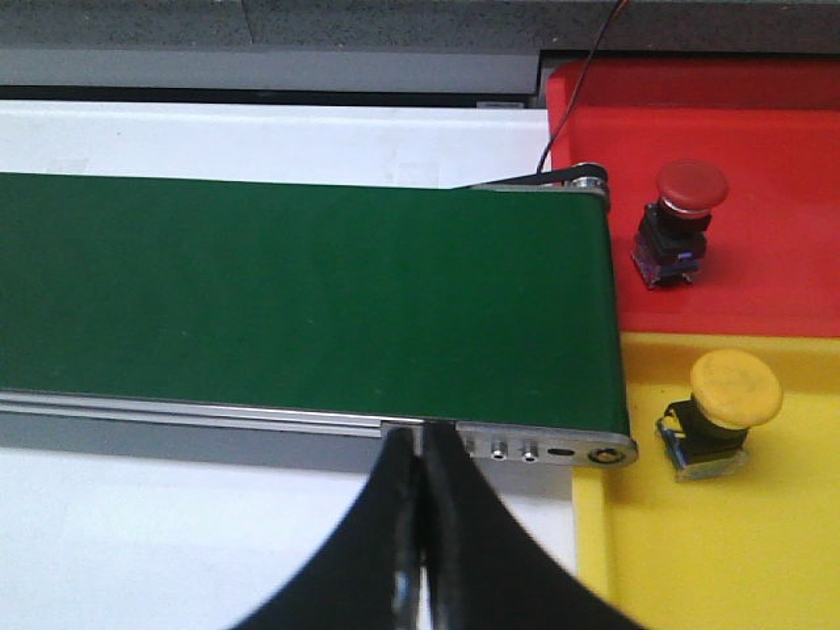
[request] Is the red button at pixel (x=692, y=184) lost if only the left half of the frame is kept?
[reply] yes
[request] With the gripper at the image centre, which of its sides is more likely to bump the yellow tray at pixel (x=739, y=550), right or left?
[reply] right
